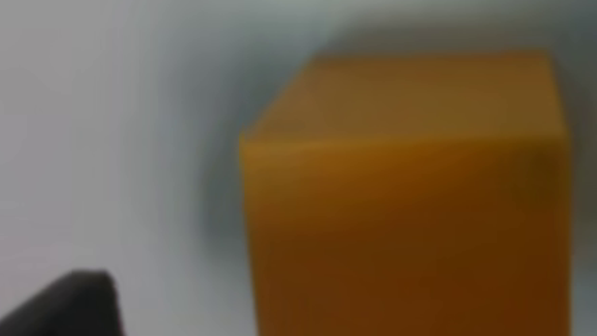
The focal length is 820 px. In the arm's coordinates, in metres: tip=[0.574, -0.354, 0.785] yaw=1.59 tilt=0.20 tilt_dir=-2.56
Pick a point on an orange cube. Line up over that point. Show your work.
Orange cube: at (411, 230)
Where the gripper would land: (437, 298)
Gap right in the image ≈ -0.002 m
Gap up in the image ≈ 0.019 m
Image right, in the arm's axes = (cos(yaw), sin(yaw)) = (cos(1.59), sin(1.59)) = (-0.019, 1.000)
Image up, in the arm's axes = (-sin(yaw), cos(yaw)) = (-1.000, -0.019)
Move = gap right × image right + gap up × image up = -0.002 × (-0.019, 1.000) + 0.019 × (-1.000, -0.019) = (-0.019, -0.002) m
Target = tip + move = (0.574, -0.354) + (-0.019, -0.002) = (0.555, -0.356) m
Distance to move = √((-0.019)² + (-0.002)²) = 0.019 m
Lined up to begin with (within 0.02 m)? 0.019 < 0.02, so yes
